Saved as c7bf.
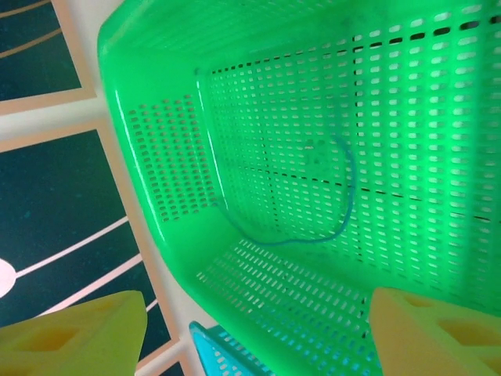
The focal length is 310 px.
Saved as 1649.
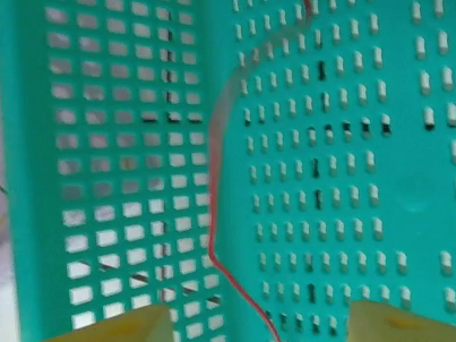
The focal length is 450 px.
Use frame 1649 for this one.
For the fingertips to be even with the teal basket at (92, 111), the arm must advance five inches.
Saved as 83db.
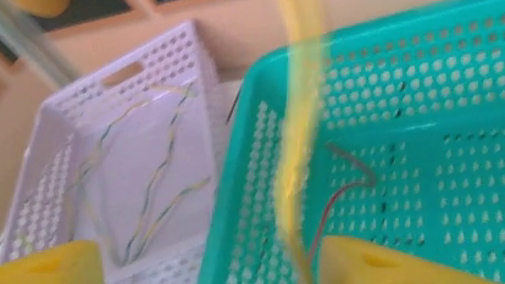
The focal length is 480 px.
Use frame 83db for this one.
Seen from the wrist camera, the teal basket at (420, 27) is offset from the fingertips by seven inches right.
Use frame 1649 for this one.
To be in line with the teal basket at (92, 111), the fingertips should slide three inches left.
